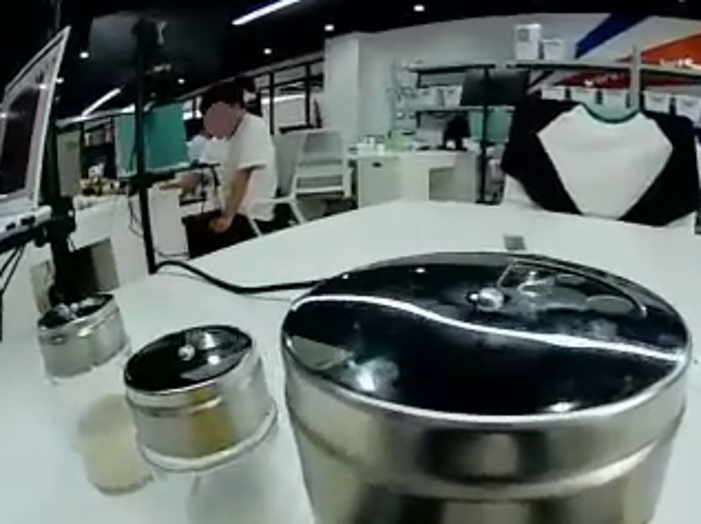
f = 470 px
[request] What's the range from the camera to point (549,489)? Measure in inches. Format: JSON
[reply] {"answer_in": 1.6}
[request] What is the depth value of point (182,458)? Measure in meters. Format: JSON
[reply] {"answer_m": 0.116}
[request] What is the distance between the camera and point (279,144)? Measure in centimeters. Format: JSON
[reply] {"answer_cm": 248.6}
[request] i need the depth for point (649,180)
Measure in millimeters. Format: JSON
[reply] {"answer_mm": 883}
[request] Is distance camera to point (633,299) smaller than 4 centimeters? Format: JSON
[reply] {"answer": false}
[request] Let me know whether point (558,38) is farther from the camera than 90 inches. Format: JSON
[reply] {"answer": true}
